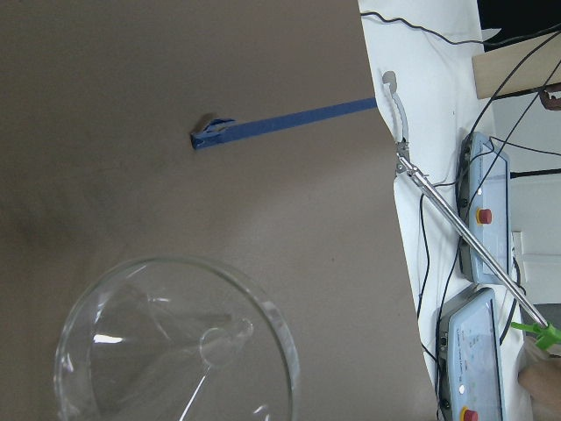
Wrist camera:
1. Can you estimate how far the surface at x=459, y=384 is from the surface at x=372, y=239? A rough figure will do.
About 46 cm.
2. How far from the camera would you say the surface at x=149, y=211 is? A rough figure will do.
Roughly 23 cm.
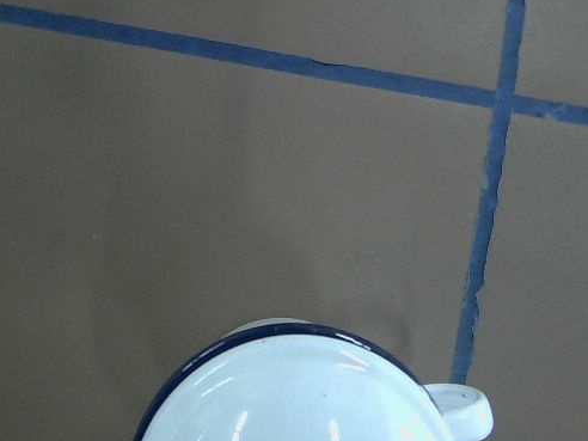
3. Can you estimate how far the surface at x=92, y=234 is from the surface at x=435, y=365? A rough figure will do.
About 19 cm.
4. How far from the camera would you say the surface at x=435, y=365 is? A rough figure will do.
Roughly 29 cm.
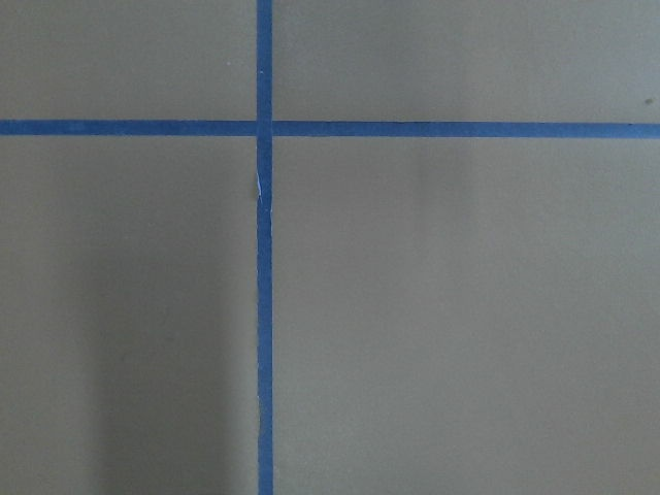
5. Can you estimate how far the surface at x=235, y=283 is from the surface at x=388, y=127? A rough figure will do.
About 15 cm.
6. How far from the camera would you say the surface at x=235, y=283 is? A rough figure will do.
Roughly 32 cm.
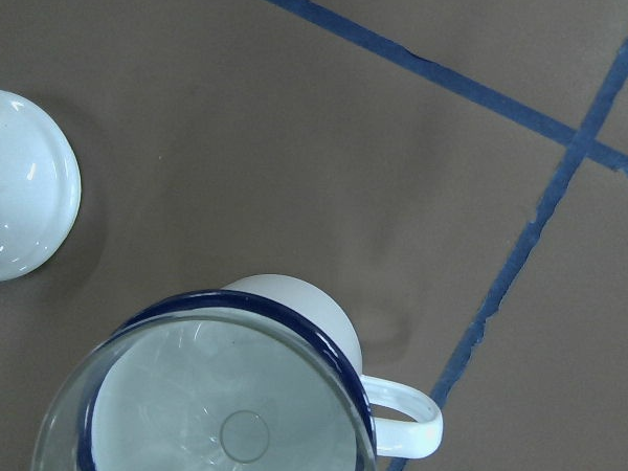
7. Can you estimate how far the surface at x=566, y=88 is from the surface at x=468, y=94? A rough figure will do.
About 5 cm.
8. How far from the camera would you say the surface at x=566, y=88 is? A rough figure will do.
Roughly 25 cm.
